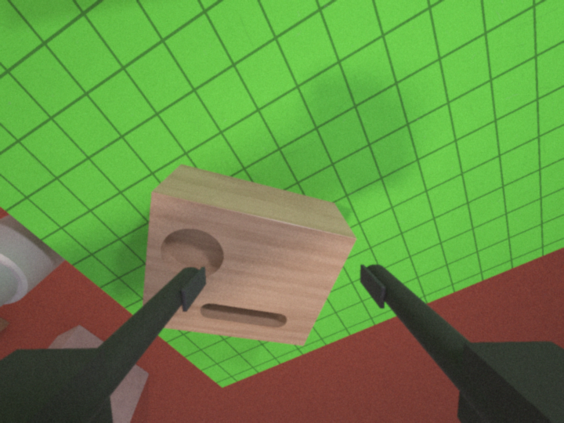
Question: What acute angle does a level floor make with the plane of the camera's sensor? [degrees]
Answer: about 27°

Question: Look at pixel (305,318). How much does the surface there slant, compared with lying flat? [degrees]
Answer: about 0°

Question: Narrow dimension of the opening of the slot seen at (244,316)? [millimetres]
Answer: about 22 millimeters

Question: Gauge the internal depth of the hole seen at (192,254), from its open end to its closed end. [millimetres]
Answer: about 15 millimeters

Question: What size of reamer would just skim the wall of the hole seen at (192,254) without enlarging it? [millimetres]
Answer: about 55 millimeters

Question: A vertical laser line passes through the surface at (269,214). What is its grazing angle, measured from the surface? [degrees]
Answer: about 0°

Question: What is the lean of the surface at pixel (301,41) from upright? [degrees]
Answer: about 90°

